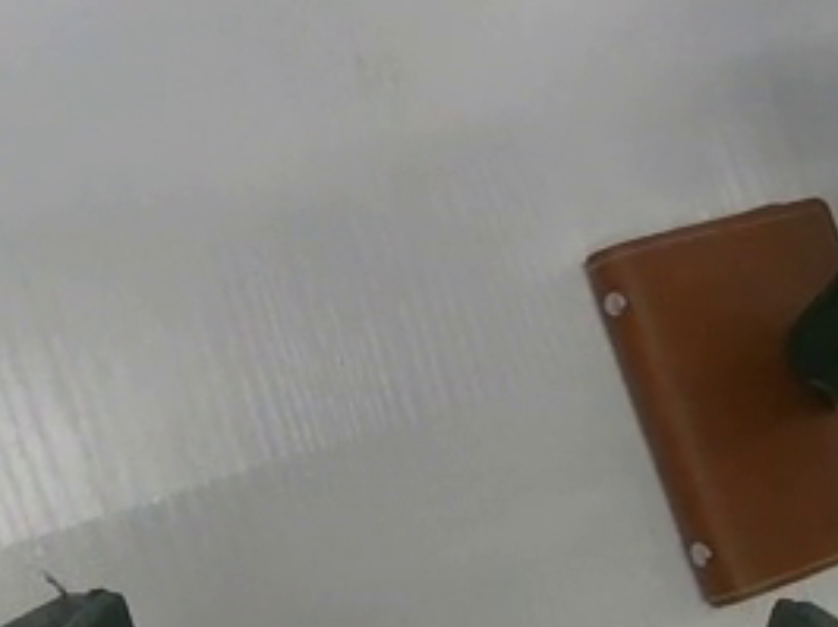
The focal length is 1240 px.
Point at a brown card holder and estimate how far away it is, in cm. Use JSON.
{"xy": [789, 483], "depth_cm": 34.4}
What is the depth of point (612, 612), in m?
0.339
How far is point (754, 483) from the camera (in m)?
0.341
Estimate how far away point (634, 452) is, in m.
0.348
